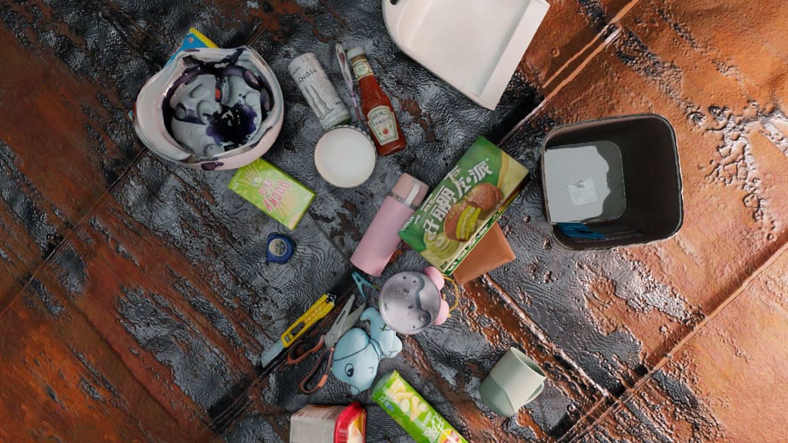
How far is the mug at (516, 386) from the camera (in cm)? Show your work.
Opposite edges: (533, 361), (492, 409)
True size across the view ≈ 11.9 cm
Size in the image = sqrt((533 - 492)^2 + (409 - 361)^2) = 63 px
Focal length ≈ 560 px
Distance from the camera = focal length * true size / size in the image = 560 * 11.9 / 63 = 105.8 cm
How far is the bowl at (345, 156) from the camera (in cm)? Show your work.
Opposite edges: (345, 124), (345, 188)
True size across the view ≈ 11.9 cm
Size in the image = 188 - 124 = 64 px
Distance from the camera = focal length * true size / size in the image = 560 * 11.9 / 64 = 104.1 cm
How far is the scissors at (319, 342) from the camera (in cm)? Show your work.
Opposite edges: (354, 294), (301, 391)
True size across the view ≈ 21.5 cm
Size in the image = sqrt((354 - 301)^2 + (391 - 294)^2) = 111 px
Distance from the camera = focal length * true size / size in the image = 560 * 21.5 / 111 = 108.5 cm
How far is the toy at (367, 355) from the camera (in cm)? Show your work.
Opposite edges: (386, 325), (339, 380)
True size across the view ≈ 14.1 cm
Size in the image = sqrt((386 - 339)^2 + (380 - 325)^2) = 72 px
Distance from the camera = focal length * true size / size in the image = 560 * 14.1 / 72 = 109.7 cm
